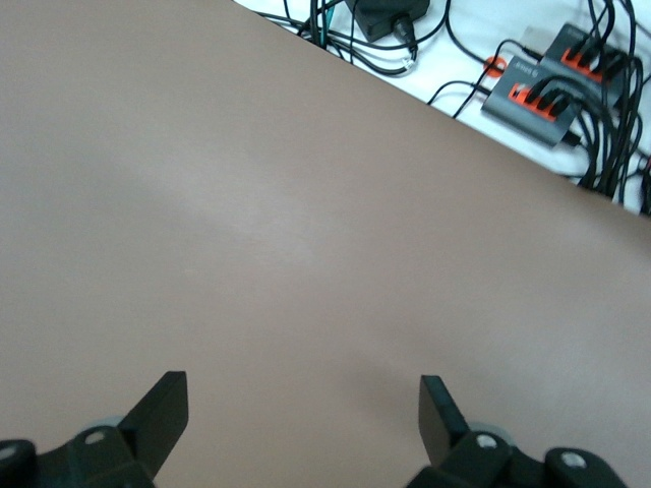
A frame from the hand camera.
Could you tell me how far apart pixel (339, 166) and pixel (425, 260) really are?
14.9cm
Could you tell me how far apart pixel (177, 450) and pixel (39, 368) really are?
19.8cm
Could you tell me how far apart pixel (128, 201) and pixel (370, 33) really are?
37.1cm
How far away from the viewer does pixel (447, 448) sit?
11.6cm
